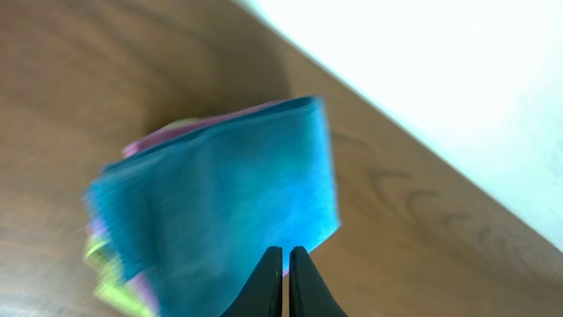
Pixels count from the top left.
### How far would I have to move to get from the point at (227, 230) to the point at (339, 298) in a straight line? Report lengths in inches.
10.5 inches.

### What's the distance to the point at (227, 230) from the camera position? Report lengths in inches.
6.6 inches.

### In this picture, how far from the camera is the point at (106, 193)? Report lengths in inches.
5.2 inches.

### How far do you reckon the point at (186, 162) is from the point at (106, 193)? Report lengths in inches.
1.5 inches.

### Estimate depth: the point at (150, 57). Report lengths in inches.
10.8 inches.

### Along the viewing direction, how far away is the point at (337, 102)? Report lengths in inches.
15.7 inches.

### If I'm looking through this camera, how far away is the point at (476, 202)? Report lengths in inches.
22.7 inches.

